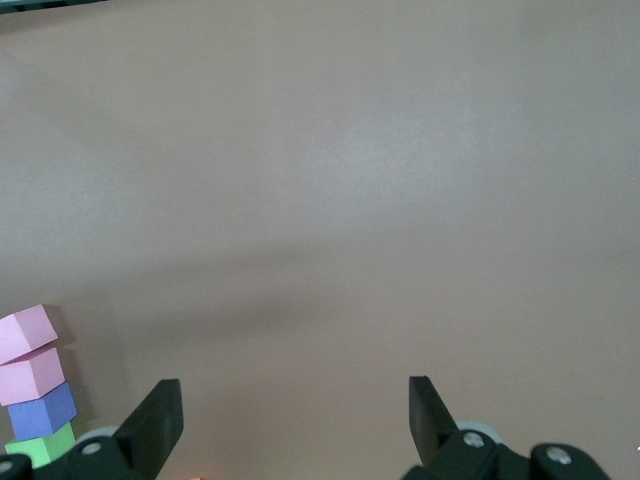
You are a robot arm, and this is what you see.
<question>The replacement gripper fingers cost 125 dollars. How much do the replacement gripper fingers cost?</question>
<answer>The replacement gripper fingers cost 125 dollars.</answer>
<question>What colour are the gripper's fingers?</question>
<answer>Black</answer>
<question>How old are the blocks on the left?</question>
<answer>Can't tell from the photo</answer>
<question>Let me know the depth of the green block located at column 40, row 442.</question>
<answer>Looks like 59.5 cm.</answer>
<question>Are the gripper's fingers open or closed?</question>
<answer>Open</answer>
